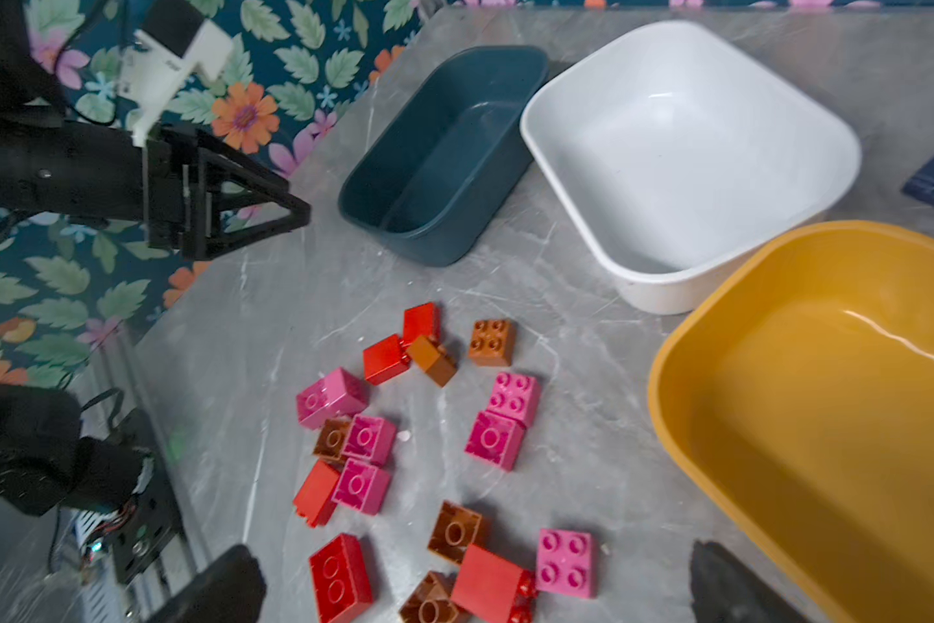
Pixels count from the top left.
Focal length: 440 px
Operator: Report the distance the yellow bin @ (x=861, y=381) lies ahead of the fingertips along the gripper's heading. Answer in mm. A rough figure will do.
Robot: approx. 151 mm
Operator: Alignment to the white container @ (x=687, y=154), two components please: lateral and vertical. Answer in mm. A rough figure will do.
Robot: right: 193 mm and up: 37 mm
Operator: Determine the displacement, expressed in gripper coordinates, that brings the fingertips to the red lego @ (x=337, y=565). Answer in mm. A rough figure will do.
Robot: left: 95 mm, down: 204 mm and forward: 147 mm
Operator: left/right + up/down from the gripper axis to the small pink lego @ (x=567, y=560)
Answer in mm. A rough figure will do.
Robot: right: 59 mm and down: 148 mm
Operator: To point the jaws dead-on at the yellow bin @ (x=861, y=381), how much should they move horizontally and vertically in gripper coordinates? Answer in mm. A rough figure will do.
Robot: right: 227 mm and down: 56 mm
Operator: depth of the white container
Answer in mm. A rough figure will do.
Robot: approx. 384 mm
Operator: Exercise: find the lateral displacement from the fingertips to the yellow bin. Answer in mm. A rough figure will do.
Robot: right: 227 mm
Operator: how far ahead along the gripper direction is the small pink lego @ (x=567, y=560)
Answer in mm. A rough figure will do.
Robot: approx. 112 mm
